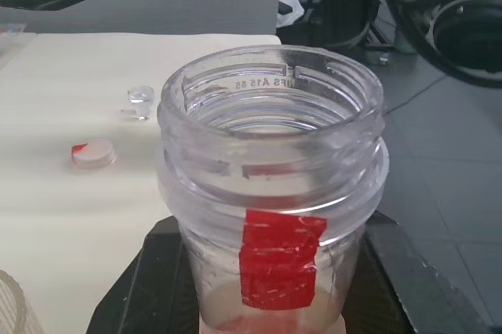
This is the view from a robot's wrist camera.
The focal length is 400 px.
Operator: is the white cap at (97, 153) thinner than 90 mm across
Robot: yes
